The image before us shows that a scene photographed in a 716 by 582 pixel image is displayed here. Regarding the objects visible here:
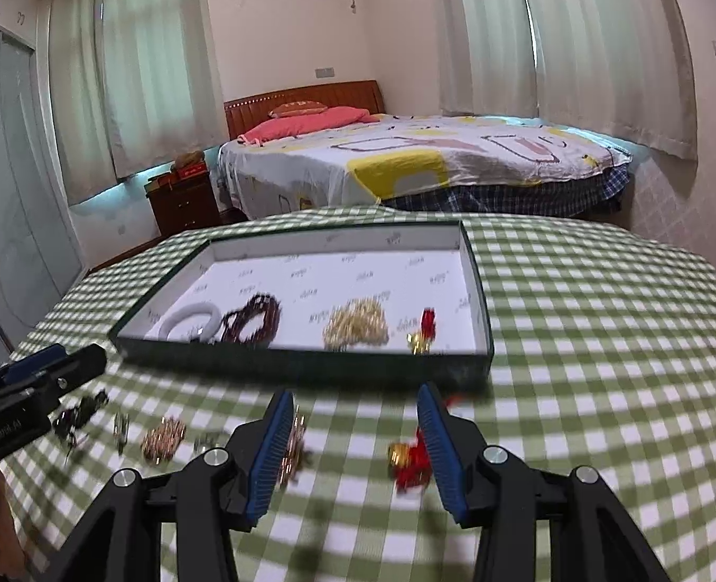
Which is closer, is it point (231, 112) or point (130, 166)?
point (130, 166)

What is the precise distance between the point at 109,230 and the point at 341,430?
2.682m

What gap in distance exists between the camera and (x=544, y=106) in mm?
1311

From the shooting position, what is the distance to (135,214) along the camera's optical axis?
2025 mm

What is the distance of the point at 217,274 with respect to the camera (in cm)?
38.6

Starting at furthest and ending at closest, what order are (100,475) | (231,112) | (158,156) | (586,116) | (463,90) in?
1. (231,112)
2. (158,156)
3. (463,90)
4. (586,116)
5. (100,475)

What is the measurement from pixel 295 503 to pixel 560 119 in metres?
1.842

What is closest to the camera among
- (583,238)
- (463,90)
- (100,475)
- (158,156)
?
(100,475)

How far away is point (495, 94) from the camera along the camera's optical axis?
1502 mm

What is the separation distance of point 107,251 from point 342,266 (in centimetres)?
259.3

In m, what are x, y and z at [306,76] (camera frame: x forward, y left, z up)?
(2.272, 0.422, 1.811)

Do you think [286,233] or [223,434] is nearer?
[223,434]

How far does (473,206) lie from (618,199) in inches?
44.61

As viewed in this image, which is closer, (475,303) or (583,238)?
(475,303)

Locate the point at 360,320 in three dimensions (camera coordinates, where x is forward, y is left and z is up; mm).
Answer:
(236, -2, -22)

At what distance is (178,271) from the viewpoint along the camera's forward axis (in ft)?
1.151

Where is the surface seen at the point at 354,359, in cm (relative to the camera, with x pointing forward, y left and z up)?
(18.7, 0.2, -4.0)

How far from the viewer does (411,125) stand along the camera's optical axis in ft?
4.763

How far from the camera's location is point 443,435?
0.086 m

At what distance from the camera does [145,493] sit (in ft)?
0.187

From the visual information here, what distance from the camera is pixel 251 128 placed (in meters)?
2.187

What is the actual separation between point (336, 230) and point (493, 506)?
13.41 inches

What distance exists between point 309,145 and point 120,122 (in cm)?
178.6
